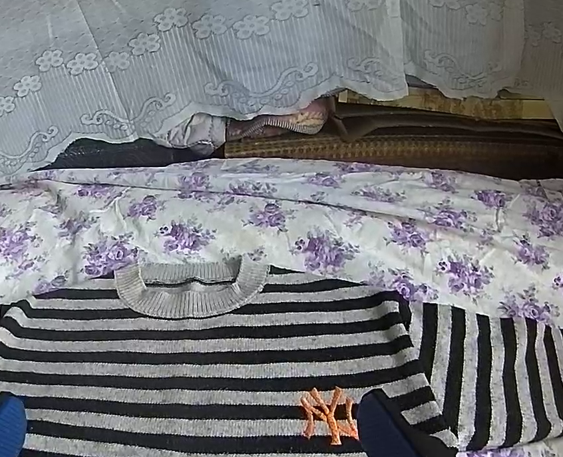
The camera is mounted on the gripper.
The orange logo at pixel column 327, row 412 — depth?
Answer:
28.0 centimeters
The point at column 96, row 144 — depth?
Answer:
63.4 centimeters
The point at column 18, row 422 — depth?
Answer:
8.3 centimeters
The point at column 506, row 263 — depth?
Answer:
40.5 centimeters
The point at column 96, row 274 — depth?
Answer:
41.7 centimeters
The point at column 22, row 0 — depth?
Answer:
48.1 centimeters
